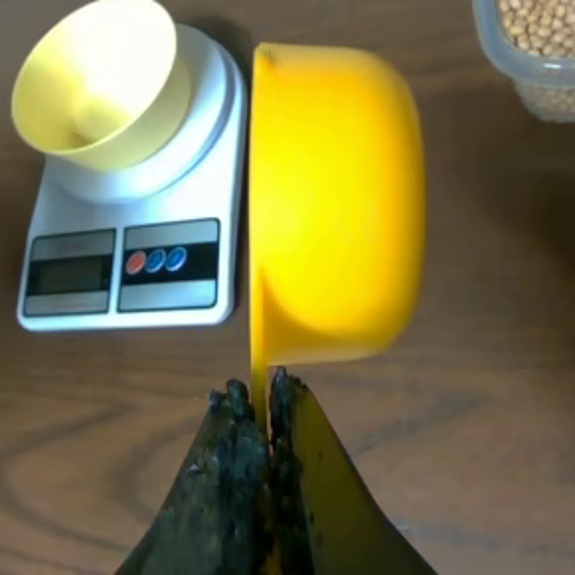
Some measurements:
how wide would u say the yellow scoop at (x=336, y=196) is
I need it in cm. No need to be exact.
Approximately 3 cm.
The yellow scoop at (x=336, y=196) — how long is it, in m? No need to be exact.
About 0.05 m, I think.
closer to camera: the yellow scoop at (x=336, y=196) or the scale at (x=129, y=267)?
The yellow scoop is closer to the camera.
